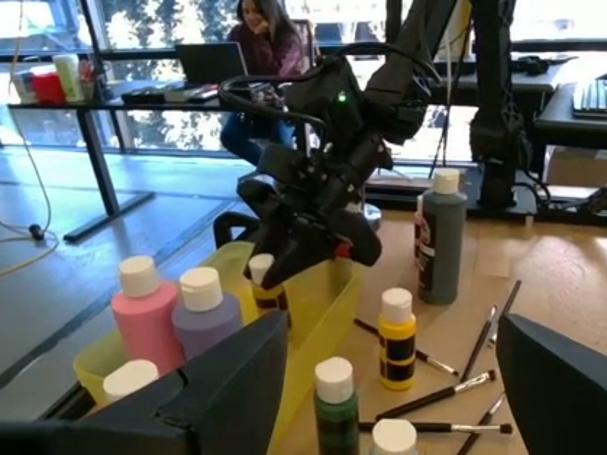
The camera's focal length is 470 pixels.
Going 9 cm along the direction the fingers point: short of the small paint bottle at x=335, y=396 still?
(A) No (B) Yes

(B)

What lateral offset separates the grey squeeze bottle at x=206, y=313 from the gripper's fingertips?
(A) right 11.2 cm (B) left 11.2 cm

(B)

How far must the jaws travel forward to reach the level of the white cap at x=393, y=429?
(A) 13.8 cm (B) 21.5 cm

(A)

Say the depth of the grey squeeze bottle at x=206, y=313.
(A) 66.7 cm (B) 33.6 cm

(B)

